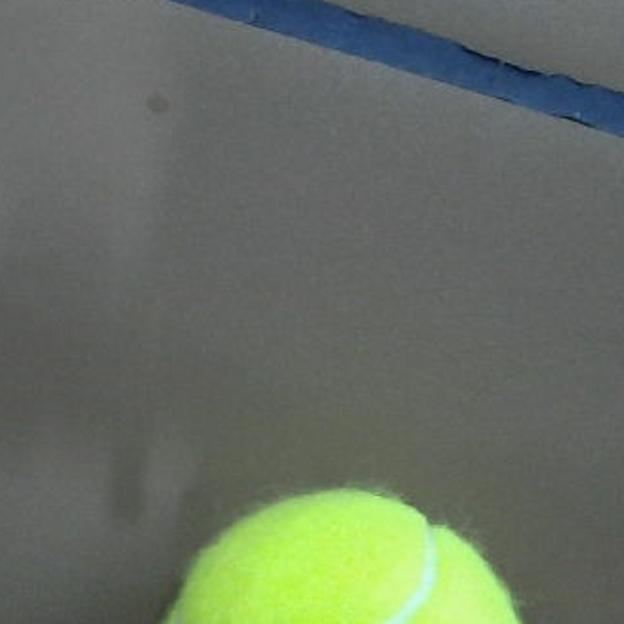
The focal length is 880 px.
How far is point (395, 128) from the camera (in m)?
0.203
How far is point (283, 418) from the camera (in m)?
0.200
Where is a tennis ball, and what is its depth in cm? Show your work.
Position in the image: (336, 573)
Opposite edges: (189, 573), (495, 573)
Size in the image = 495 - 189 = 306 px
True size ~ 5.6 cm
Depth = focal length * true size / size in the image = 880 * 5.6 / 306 = 16.1 cm
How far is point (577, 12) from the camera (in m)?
0.204
